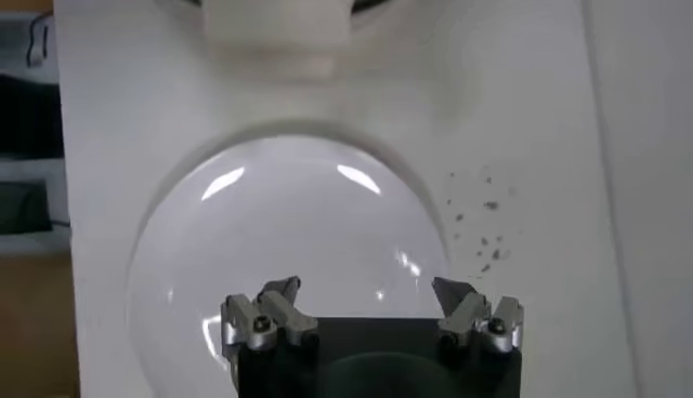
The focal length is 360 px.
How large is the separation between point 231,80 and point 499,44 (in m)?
0.300

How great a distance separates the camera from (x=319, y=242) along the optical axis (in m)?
0.369

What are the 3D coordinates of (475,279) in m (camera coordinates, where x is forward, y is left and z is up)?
(0.386, -0.137, -0.086)

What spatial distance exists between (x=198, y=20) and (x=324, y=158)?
19.4 centimetres

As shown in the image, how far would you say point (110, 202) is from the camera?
1.148ft

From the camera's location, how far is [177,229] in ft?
1.137

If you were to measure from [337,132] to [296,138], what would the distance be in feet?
0.144

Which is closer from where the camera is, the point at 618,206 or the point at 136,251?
the point at 136,251

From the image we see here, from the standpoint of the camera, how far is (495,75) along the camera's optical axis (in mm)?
398

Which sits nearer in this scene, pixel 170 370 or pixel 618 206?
pixel 170 370

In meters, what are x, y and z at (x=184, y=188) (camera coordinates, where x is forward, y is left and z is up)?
(0.347, 0.163, 0.012)

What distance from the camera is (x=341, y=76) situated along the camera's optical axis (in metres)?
0.379

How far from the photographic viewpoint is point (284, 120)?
370mm

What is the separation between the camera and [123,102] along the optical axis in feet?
1.162

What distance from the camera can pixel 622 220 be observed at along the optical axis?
1.329ft

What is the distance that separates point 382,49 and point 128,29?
26.3 cm

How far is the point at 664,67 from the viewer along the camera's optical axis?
0.354m

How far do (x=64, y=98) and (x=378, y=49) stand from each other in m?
0.323

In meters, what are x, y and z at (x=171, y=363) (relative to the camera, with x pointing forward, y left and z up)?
(0.348, 0.177, -0.162)

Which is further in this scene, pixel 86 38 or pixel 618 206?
pixel 618 206

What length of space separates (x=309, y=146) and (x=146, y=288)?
212 millimetres
